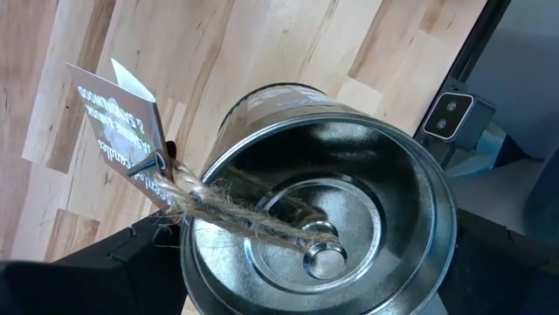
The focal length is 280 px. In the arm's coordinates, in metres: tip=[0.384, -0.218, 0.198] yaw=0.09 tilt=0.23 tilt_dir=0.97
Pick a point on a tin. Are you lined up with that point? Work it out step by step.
Tin: pixel (330, 158)
Spot straight below the gripper: (307, 209)
Offset right in the image ~ -0.001 m
Offset up in the image ~ 0.024 m
Image right, in the arm's axes = (cos(yaw), sin(yaw)) = (cos(0.09), sin(0.09)) = (0.996, 0.090)
Image up, in the arm's axes = (-sin(yaw), cos(yaw)) = (-0.090, 0.996)
Move = offset right * image right + offset up * image up = -0.001 * (0.996, 0.090) + 0.024 * (-0.090, 0.996) = (-0.003, 0.024) m
Target = tip + move = (0.384, -0.218) + (-0.003, 0.024) = (0.381, -0.194) m
Distance to move = sqrt((-0.003)**2 + 0.024**2) = 0.024 m
Lined up (within 0.02 m)? 0.024 >= 0.02, so no
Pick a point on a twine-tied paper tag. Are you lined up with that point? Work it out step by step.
Twine-tied paper tag: pixel (120, 106)
Spot straight below the gripper: (307, 209)
Offset right in the image ~ -0.055 m
Offset up in the image ~ 0.039 m
Image right, in the arm's axes = (cos(yaw), sin(yaw)) = (cos(0.09), sin(0.09)) = (0.996, 0.090)
Image up, in the arm's axes = (-sin(yaw), cos(yaw)) = (-0.090, 0.996)
Move = offset right * image right + offset up * image up = -0.055 * (0.996, 0.090) + 0.039 * (-0.090, 0.996) = (-0.058, 0.034) m
Target = tip + move = (0.384, -0.218) + (-0.058, 0.034) = (0.326, -0.184) m
Distance to move = sqrt((-0.058)**2 + 0.034**2) = 0.067 m
Lined up (within 0.02 m)? 0.067 >= 0.02, so no
